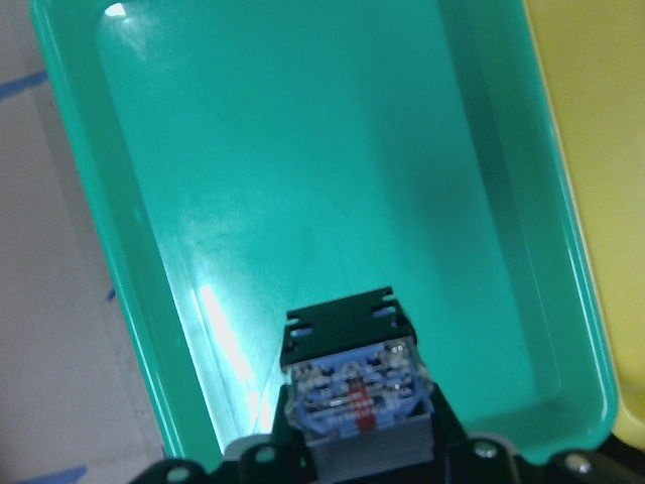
### Find the distance between the spot at pixel (351,309) and the camera. Answer in millimetres. A rough figure will do. Use a full sentence.
By my estimate, the spot at pixel (351,309) is 147 millimetres from the camera.

### camera to the spot at pixel (363,297) longer than camera to the spot at pixel (47,68)?
no

### How far would I have to move to get from the spot at pixel (48,148) to the spot at pixel (605,367) in a straight line, in millimetres? A rough figure will do. Use a full sentence.
The direct distance between the spot at pixel (48,148) and the spot at pixel (605,367) works out to 337 millimetres.

### The spot at pixel (361,91): less than 400 millimetres from camera?
yes

